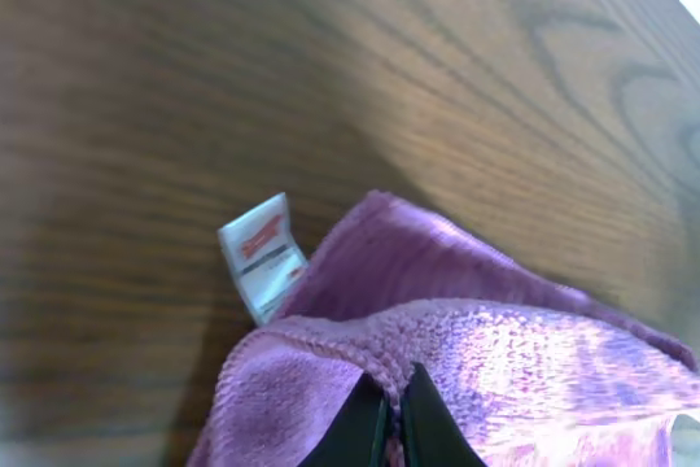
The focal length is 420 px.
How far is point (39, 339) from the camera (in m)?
0.099
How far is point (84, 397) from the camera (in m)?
0.104
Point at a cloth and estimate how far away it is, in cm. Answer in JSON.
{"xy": [519, 363], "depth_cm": 17.9}
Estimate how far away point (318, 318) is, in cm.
14.1
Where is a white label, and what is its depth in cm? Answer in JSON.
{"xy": [262, 254], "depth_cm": 13.0}
